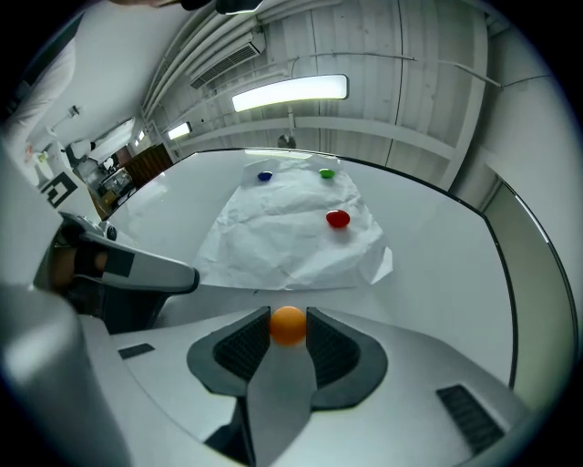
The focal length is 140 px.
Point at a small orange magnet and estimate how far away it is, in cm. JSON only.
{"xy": [287, 326], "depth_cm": 9.6}
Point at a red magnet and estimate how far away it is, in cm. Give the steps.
Position in the image: (337, 219)
Endpoints: (326, 219), (350, 219)
Span in pixels = 350 - 326 = 24 px
Physical span ~ 3.0 cm
Depth = focal length * physical span / span in pixels = 140 * 3.0 / 24 = 17.5 cm
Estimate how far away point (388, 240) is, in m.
0.149
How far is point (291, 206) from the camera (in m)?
0.203
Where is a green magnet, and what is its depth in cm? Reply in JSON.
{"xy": [326, 172], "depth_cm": 24.7}
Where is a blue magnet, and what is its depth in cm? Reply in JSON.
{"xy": [265, 176], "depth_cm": 25.8}
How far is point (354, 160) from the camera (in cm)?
31.6
